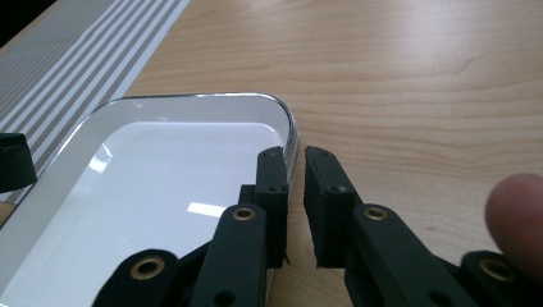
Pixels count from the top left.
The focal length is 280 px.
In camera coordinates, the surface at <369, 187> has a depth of 5 inches.
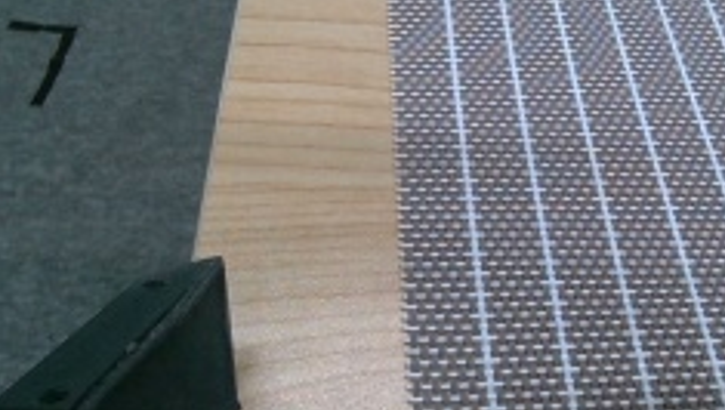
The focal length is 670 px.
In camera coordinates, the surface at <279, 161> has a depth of 5 inches.
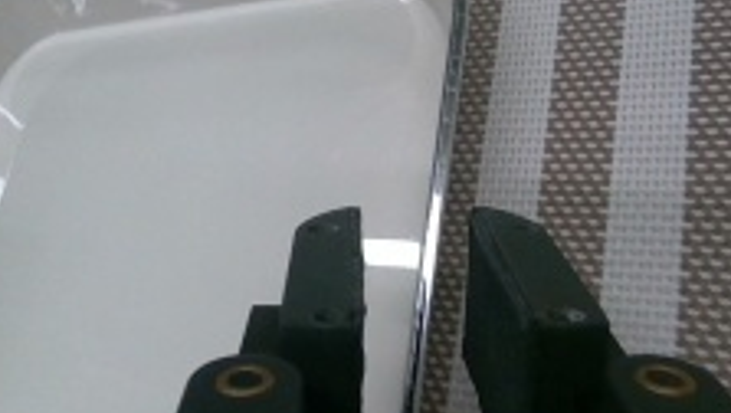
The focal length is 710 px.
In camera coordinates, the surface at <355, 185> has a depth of 5 inches.
